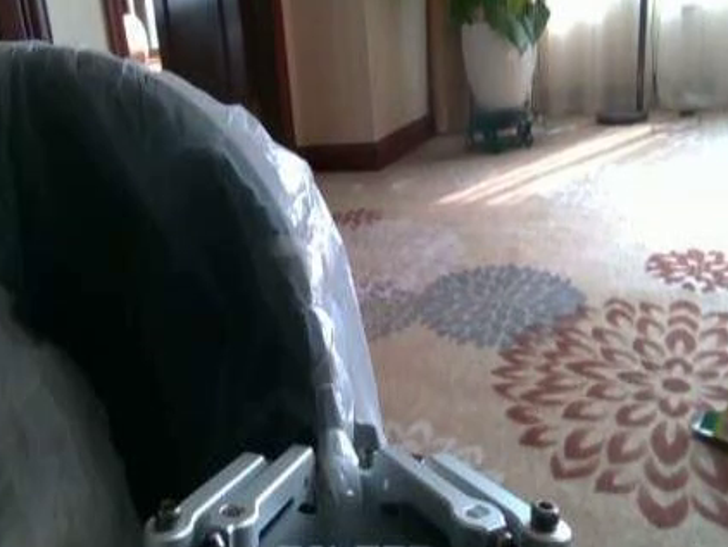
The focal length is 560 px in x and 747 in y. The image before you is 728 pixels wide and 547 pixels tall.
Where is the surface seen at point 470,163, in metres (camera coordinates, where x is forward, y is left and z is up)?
(2.482, -0.449, 0.359)

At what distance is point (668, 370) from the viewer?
1.027 metres

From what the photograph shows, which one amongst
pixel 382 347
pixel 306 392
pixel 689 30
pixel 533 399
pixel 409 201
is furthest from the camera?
pixel 689 30

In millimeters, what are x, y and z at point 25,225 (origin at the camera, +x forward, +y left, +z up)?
(200, 129, 14)

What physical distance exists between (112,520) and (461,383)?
0.906m

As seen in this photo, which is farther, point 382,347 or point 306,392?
point 382,347

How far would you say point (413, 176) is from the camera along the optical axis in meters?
2.375

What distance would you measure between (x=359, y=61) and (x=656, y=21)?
1415 millimetres

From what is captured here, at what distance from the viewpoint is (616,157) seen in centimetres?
223.0

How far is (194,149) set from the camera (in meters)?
0.188

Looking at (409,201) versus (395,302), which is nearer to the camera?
(395,302)

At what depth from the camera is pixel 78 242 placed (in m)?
0.204

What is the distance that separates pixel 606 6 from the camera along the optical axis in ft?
9.249

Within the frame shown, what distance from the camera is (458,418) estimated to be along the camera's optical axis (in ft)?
3.194

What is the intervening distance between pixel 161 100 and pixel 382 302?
3.950 feet

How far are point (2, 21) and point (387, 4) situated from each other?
185.7 cm

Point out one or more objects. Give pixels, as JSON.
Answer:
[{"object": "thin plastic liner", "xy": [311, 228]}]

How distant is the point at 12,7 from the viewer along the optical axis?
1031mm
